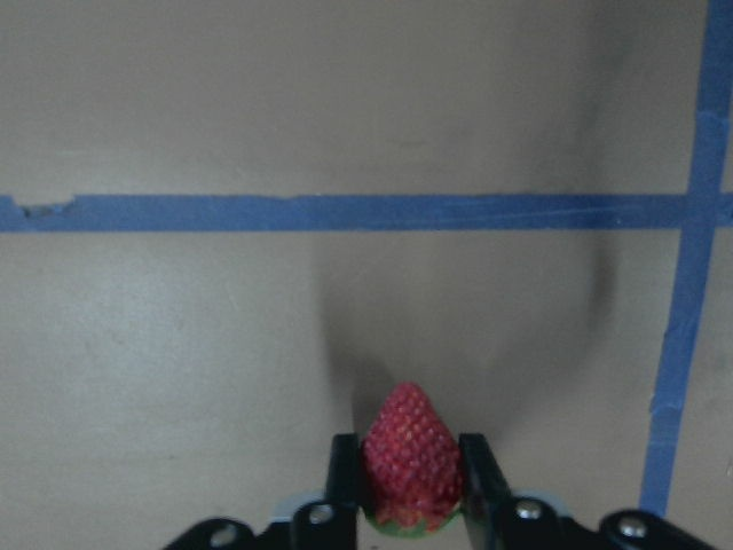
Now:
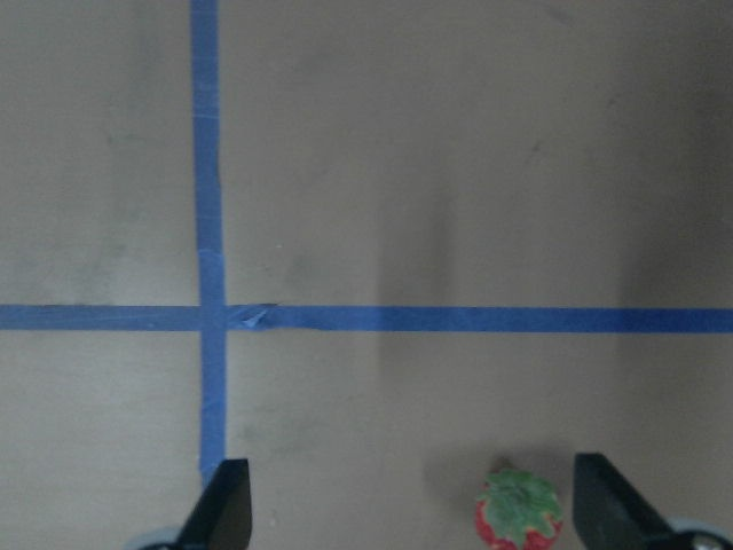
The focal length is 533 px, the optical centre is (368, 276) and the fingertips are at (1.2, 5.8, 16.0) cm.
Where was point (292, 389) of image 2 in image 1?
out of view
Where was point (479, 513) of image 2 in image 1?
out of view
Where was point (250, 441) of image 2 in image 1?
[718, 373]
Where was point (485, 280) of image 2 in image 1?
out of view
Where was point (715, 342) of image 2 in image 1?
out of view
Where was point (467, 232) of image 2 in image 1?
out of view
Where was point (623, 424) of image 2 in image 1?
out of view
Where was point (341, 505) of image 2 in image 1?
out of view
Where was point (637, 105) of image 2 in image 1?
out of view
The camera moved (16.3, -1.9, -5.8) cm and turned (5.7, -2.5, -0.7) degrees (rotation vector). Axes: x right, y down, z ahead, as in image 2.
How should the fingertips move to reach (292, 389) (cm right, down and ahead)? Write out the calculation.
Match in image 1: out of view, so can't triangulate
Depth by eye ≈ 21.2 cm
Right of the camera = (x - centre x) × depth / focal length = (292 - 368) × 21.2 / 533 = -3.0 cm
Down from the camera = (y - centre y) × depth / focal length = (389 - 276) × 21.2 / 533 = 4.5 cm
Offset = (right, down, depth) - fingertips = (-3.0, 4.5, 21.2) - (1.2, 5.8, 16.0) = (-4.2, -1.3, 5.2) cm
If I closed now, would that point be between the fingertips? no
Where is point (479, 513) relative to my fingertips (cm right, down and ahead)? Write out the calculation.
Match in image 1: out of view, so can't triangulate
Depth by eye ≈ 20.0 cm
Right of the camera = (x - centre x) × depth / focal length = (479 - 368) × 20.0 / 533 = 4.2 cm
Down from the camera = (y - centre y) × depth / focal length = (513 - 276) × 20.0 / 533 = 8.9 cm
Offset = (right, down, depth) - fingertips = (4.2, 8.9, 20.0) - (1.2, 5.8, 16.0) = (3.0, 3.1, 4.0) cm
If I closed now, would that point be between the fingertips? no
